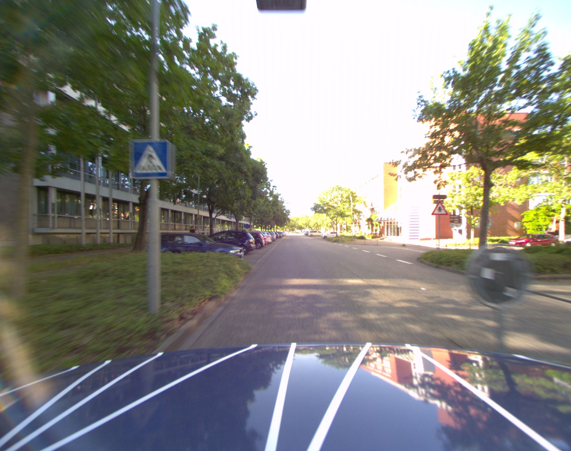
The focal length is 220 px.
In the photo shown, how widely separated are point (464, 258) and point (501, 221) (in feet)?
113

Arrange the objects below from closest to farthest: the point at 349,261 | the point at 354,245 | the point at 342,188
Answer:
1. the point at 349,261
2. the point at 354,245
3. the point at 342,188

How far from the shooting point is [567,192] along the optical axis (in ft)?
46.1

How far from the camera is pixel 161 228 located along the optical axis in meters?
31.2

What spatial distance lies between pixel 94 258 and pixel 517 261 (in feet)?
60.3

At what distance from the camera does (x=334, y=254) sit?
1514 cm

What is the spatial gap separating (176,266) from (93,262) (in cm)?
584

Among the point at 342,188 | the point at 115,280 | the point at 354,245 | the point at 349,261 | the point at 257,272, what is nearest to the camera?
the point at 115,280

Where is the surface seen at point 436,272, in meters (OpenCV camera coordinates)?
(6.41, 1.96, 9.02)

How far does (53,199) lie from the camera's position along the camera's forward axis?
1631 cm

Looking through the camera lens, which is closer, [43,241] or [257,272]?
[257,272]

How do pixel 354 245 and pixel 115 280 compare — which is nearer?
pixel 115 280

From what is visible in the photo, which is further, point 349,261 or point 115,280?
point 349,261

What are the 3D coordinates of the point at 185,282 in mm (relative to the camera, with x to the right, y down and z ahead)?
(-2303, 1340, 5237)

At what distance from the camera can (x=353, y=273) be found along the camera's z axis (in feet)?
27.7

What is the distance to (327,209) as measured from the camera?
38.5 metres

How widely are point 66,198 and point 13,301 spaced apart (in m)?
20.6

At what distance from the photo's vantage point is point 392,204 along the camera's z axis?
42975 mm

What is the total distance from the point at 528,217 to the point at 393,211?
18.5 metres

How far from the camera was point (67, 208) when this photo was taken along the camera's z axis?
18540 millimetres

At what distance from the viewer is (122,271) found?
6308 mm

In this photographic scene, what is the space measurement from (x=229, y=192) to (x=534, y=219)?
42942mm

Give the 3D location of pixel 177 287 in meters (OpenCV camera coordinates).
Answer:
(-2.37, 1.37, 4.95)
